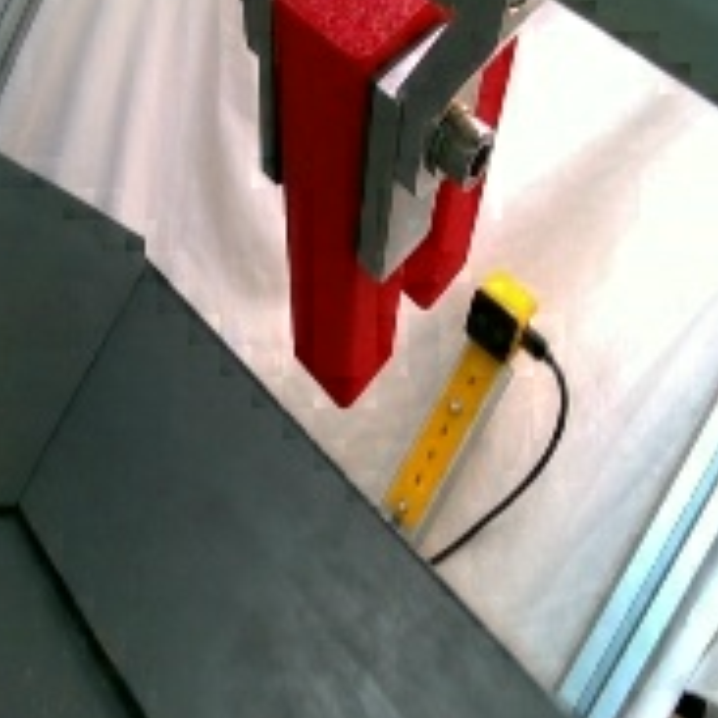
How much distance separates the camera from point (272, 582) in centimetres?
44.4

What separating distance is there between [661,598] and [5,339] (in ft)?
1.649

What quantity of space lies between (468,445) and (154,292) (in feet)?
1.018

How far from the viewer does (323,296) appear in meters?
0.156

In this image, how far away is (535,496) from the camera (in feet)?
1.797

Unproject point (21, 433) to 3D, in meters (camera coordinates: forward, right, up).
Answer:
(0.447, -0.257, -0.043)

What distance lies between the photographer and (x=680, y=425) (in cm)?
51.7

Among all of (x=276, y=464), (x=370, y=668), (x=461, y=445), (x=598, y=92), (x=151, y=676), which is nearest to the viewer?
(x=151, y=676)

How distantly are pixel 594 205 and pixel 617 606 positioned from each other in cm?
25.7

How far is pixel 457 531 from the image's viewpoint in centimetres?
56.8

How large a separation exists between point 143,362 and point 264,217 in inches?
8.93

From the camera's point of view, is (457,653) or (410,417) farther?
(410,417)

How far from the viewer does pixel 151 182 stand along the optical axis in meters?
0.752

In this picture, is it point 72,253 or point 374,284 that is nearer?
point 374,284

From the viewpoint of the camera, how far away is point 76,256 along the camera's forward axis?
510 mm

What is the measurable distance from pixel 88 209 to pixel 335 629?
0.344m

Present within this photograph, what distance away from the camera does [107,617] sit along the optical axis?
40.9 centimetres

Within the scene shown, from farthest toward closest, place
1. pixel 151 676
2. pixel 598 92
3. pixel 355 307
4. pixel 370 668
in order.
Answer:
pixel 598 92, pixel 370 668, pixel 151 676, pixel 355 307

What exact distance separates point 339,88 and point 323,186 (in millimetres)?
21

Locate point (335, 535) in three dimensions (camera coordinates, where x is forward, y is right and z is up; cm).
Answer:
(47.3, -1.9, -10.0)

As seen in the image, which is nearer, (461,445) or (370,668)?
(370,668)

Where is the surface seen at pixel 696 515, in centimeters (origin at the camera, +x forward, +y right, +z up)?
(47.3, 24.4, -8.5)

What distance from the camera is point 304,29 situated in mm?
115
